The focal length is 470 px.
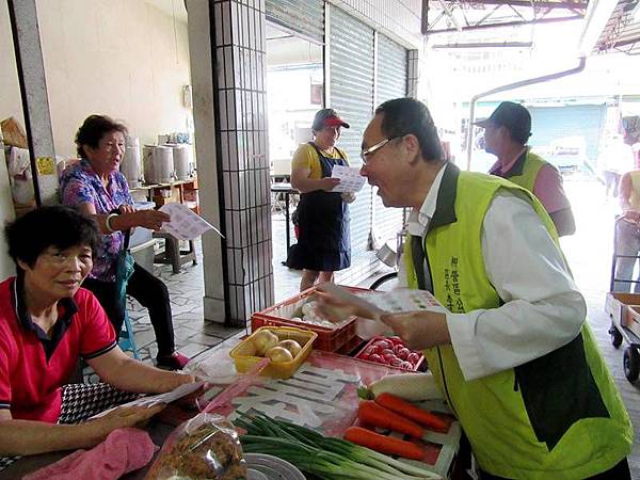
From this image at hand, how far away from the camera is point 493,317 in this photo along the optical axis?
107 cm

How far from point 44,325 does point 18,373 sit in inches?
6.7

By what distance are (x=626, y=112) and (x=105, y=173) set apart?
1627cm

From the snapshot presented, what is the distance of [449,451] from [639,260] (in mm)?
5358

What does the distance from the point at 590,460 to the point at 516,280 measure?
497 mm

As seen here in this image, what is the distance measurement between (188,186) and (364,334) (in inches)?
266

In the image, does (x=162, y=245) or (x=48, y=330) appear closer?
(x=48, y=330)

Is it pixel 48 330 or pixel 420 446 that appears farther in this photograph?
pixel 48 330

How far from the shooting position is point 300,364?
1.68 m

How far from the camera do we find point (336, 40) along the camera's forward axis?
4.82 metres

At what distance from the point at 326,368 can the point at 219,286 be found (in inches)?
93.4

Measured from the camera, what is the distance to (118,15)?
719 cm

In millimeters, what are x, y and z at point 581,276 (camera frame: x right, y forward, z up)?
(3247, 5801, -456)

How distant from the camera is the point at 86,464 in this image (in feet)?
3.53

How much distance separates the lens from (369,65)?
5.76m

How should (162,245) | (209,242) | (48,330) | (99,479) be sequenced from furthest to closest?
(162,245), (209,242), (48,330), (99,479)

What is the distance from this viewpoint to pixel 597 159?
1756cm

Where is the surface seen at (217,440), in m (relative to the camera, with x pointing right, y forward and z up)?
(-0.21, 0.97, -0.41)

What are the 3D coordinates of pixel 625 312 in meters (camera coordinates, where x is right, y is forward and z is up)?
(2.15, 3.29, -0.51)

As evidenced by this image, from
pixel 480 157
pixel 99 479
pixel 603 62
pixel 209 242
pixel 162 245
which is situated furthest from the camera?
pixel 480 157

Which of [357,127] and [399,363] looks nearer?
[399,363]

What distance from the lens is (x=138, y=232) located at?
12.6 ft

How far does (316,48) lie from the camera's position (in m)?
9.77
